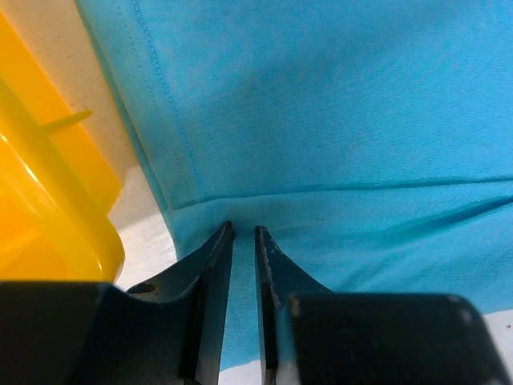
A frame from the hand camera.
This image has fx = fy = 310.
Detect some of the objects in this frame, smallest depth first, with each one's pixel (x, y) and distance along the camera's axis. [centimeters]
- yellow plastic container: [58, 192], 7.7 cm
- blue cloth: [373, 139], 14.0 cm

